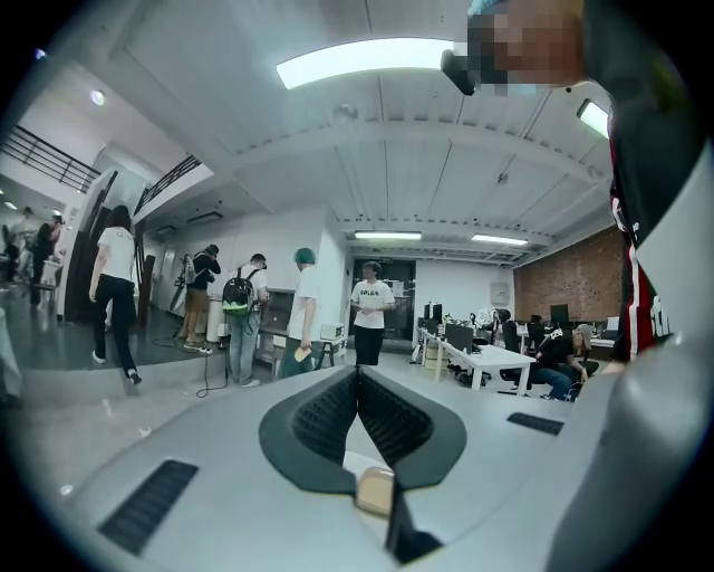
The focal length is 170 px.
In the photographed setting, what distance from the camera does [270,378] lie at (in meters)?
2.18

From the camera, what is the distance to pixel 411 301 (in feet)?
16.20

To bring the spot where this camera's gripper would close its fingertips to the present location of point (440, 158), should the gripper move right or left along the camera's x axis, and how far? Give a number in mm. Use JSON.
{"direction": "right", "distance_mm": 1053}

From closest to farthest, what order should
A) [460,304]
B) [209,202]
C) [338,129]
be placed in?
[338,129] < [209,202] < [460,304]

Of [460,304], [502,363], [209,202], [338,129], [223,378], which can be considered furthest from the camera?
[460,304]

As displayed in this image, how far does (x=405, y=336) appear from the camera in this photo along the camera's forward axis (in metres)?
4.87

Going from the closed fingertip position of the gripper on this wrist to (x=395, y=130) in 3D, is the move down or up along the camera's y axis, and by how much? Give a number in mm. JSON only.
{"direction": "up", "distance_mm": 1597}

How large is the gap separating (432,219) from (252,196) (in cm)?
335.1

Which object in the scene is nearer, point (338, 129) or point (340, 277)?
point (338, 129)

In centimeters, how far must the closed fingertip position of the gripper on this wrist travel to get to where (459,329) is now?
197.7

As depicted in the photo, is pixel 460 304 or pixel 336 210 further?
pixel 460 304

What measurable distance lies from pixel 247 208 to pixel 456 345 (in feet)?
14.33

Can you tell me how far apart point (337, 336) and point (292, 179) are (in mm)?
2749

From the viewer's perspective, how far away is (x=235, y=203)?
286.9 centimetres

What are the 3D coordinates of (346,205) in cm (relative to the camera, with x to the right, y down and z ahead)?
(-17.3, -147.5, 298.1)

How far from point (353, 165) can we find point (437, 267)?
3.94 meters

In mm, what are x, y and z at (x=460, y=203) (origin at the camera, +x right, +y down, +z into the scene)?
(1840, -1415, 2544)

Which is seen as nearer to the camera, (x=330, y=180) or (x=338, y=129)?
(x=338, y=129)

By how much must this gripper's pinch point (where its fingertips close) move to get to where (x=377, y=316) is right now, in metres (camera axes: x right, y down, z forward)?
(0.295, 0.398, 2.189)

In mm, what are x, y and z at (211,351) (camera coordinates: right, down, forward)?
(-2119, 990, 1945)

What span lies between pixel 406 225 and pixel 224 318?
3.87 m

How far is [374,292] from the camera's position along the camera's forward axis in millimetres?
2334

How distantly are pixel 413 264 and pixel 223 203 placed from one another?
17.008 feet

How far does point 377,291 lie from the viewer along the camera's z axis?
233.0cm

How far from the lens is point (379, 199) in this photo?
8.992 ft

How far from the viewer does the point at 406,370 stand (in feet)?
10.88

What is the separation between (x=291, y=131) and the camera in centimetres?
147.0
